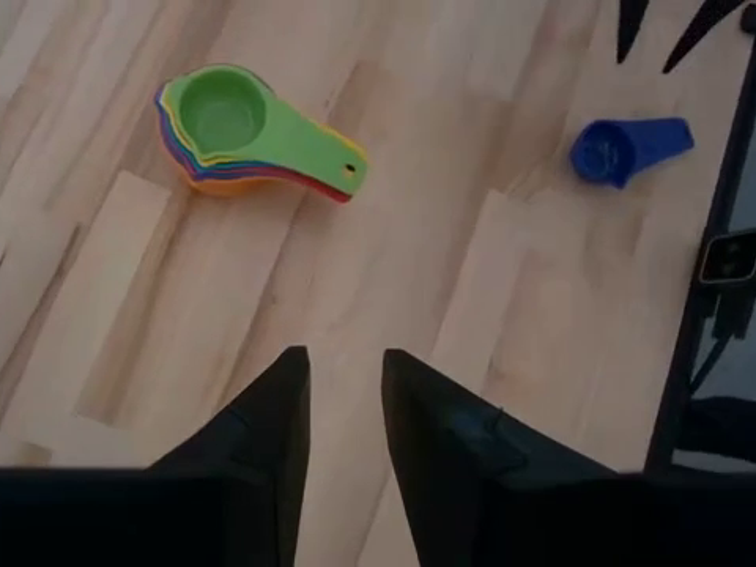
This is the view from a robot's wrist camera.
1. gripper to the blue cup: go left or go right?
right
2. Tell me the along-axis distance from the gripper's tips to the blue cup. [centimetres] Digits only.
34.0
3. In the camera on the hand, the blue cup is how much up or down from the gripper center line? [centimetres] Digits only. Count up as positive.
2.2
